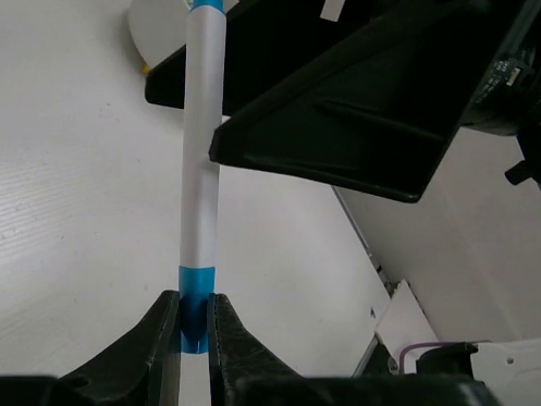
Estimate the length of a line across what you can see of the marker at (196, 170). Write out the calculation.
True span: about 1.2 cm
Edges: (183, 170), (217, 172)
Span in pixels = sqrt((217 - 183)^2 + (172 - 170)^2) = 34 px
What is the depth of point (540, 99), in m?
0.199
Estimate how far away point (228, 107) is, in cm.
19.2
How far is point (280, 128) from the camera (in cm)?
13.2
